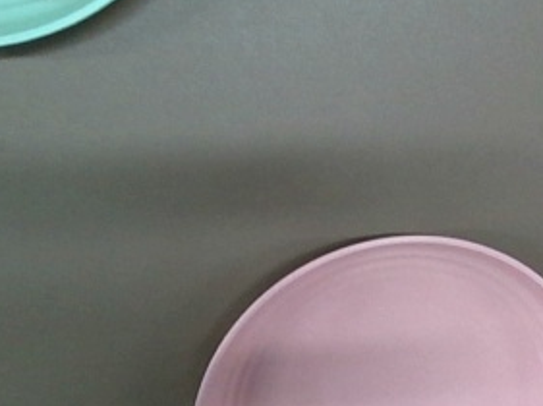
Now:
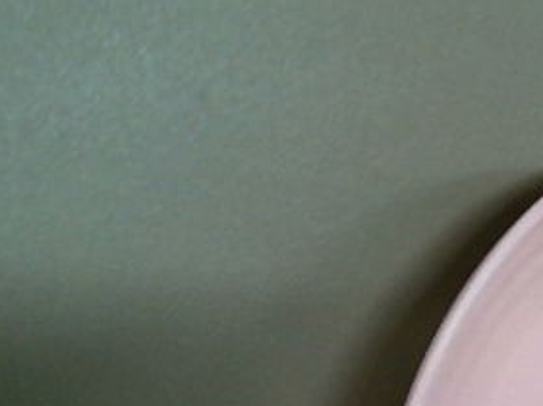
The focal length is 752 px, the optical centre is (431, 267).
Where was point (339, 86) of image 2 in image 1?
[262, 165]
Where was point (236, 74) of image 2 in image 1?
[210, 158]
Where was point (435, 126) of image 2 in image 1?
[314, 187]
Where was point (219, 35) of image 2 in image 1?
[203, 140]
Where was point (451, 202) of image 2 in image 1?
[319, 225]
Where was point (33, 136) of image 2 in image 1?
[118, 183]
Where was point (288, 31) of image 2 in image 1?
[238, 138]
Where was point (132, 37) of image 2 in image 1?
[162, 141]
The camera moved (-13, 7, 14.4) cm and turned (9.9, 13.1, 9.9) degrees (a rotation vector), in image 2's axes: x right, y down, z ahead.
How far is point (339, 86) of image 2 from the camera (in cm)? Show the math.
Same point in image 1: (262, 165)
Lens distortion: small
Without the rotation = (262, 165) rotated by (-9.9, -13.1, -9.9) degrees = (65, 341)
Shift in x = 65 - 339 = -274 px
Pixels from centre = 65 - 431 = -366 px
Depth = (focal length * move right - pixels from centre * move ahead) / shift = (752 * (-13) - (-366) * 14.4) / (-274) = (-9776 - (-5270.4)) / (-274) = -4505.6 / (-274) = 16.4 cm
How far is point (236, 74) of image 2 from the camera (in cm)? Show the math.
Same point in image 1: (210, 158)
Lens distortion: small
Without the rotation = (210, 158) rotated by (-9.9, -13.1, -9.9) degrees = (3, 343)
Shift in y = 343 - 74 = 269 px
Pixels from centre = 343 - 267 = 76 px
Depth = (focal length * move down - pixels from centre * move ahead) / shift = (752 * 7 - 76 * 14.4) / 269 = (5264 - 1094.4) / 269 = 4169.6 / 269 = 15.5 cm
